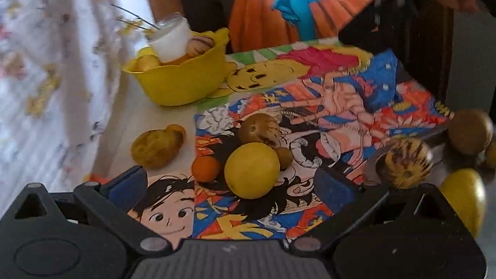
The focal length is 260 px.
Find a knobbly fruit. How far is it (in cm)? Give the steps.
Position in the image: (157, 148)
Endpoints: (143, 133), (172, 159)
Span in the image = sqrt((172 - 143)**2 + (159 - 133)**2) = 39 px
Actual span ~ 5.2 cm
Distance from the camera = focal length * actual span / span in the image = 260 * 5.2 / 39 = 34.7 cm
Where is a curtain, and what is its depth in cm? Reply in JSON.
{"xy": [17, 18], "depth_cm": 17.4}
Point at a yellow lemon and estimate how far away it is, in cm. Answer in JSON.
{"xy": [251, 170], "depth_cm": 24.8}
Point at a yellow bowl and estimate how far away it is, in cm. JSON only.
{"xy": [181, 80], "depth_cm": 43.9}
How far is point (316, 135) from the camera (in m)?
0.334
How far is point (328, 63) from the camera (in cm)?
51.2
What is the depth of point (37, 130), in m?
0.190
